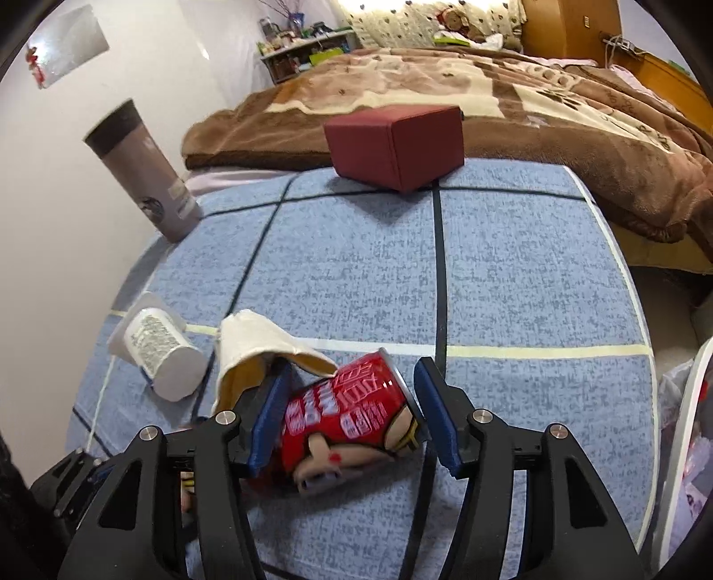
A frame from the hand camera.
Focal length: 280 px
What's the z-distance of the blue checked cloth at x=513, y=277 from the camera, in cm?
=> 16.1 cm
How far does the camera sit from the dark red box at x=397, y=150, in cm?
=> 18.8 cm
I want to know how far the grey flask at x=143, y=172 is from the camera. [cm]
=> 22.2 cm
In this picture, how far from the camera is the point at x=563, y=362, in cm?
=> 12.1 cm
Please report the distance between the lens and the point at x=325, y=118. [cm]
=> 52.4 cm
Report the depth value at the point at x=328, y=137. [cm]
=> 23.9 cm
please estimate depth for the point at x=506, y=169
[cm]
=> 22.2 cm
